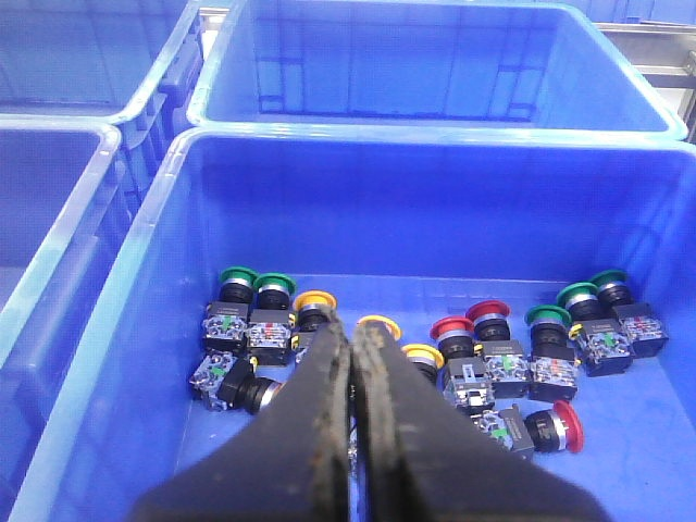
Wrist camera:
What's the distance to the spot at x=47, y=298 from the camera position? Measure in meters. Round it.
roughly 0.31 meters
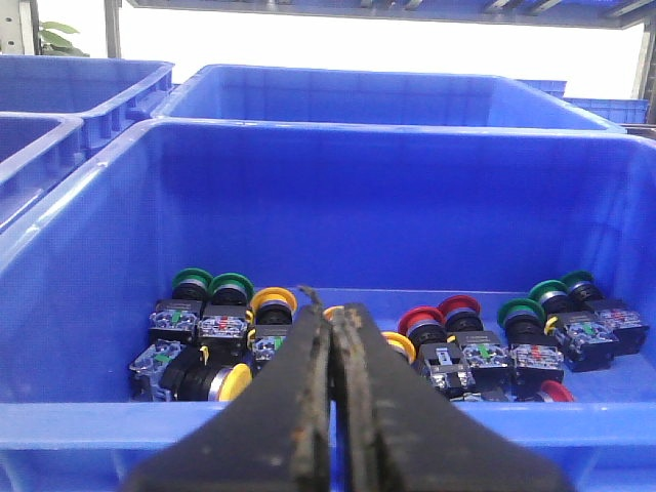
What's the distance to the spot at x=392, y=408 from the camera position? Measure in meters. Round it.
roughly 0.07 meters
